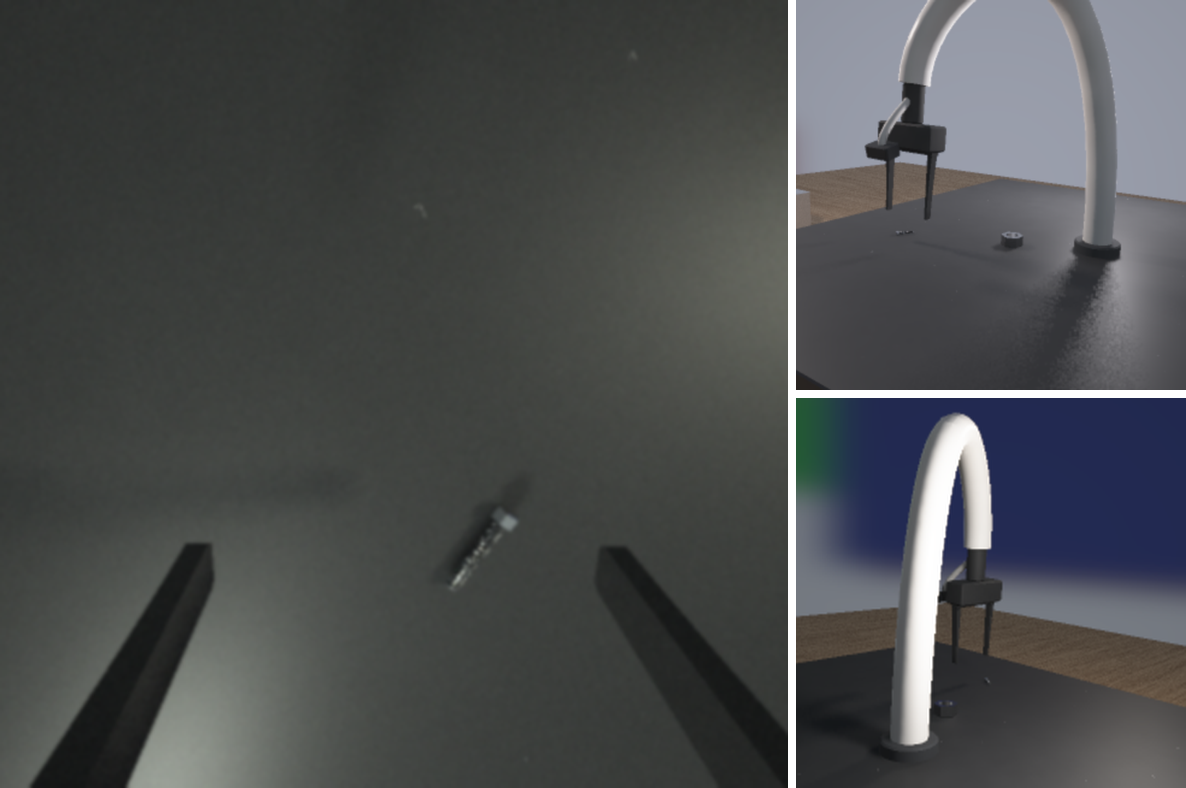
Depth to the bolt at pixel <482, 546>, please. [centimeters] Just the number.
19.0
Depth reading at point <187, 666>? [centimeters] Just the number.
20.0
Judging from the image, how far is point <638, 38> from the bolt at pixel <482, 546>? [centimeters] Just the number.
16.2
